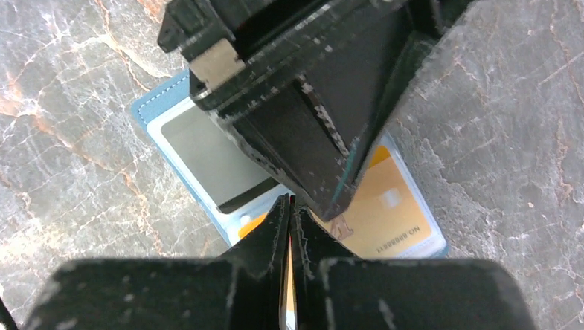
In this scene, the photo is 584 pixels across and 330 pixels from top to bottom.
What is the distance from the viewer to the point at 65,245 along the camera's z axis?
0.172m

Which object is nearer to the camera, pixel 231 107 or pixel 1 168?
pixel 231 107

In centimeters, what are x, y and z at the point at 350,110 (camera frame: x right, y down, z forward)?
(1.9, -1.8, 10.4)

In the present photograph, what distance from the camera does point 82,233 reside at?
0.171 metres

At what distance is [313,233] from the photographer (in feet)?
0.313

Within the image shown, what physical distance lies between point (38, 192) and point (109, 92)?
66mm

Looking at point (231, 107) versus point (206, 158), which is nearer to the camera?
point (231, 107)

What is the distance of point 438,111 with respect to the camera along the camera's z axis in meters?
0.168

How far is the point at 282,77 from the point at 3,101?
0.518 ft

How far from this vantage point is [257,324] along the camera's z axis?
0.054m

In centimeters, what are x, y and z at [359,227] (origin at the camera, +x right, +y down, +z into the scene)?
(3.4, 3.2, 16.1)

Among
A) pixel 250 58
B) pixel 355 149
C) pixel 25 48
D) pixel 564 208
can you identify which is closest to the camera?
pixel 250 58

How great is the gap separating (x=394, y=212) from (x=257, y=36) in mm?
119

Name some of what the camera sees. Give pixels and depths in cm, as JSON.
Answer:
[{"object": "card holder", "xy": [149, 105], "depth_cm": 15.7}, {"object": "gold card", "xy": [396, 209], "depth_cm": 16.1}, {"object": "grey card", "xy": [202, 160], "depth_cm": 16.3}]

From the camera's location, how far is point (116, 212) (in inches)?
6.67

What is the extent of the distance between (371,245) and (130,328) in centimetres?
14.7

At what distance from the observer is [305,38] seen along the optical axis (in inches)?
2.81

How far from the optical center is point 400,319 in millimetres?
30
